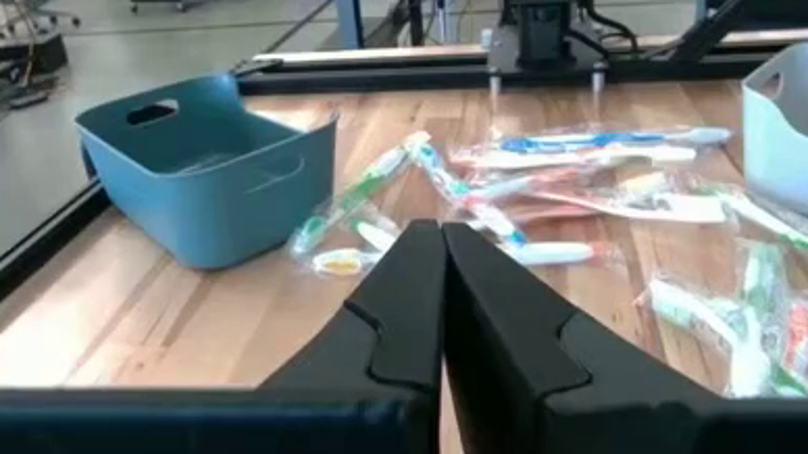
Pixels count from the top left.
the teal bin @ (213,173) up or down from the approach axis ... Down.
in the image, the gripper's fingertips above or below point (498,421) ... Above.
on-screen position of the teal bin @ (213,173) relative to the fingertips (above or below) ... Above.
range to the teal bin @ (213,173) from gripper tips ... 333 mm.
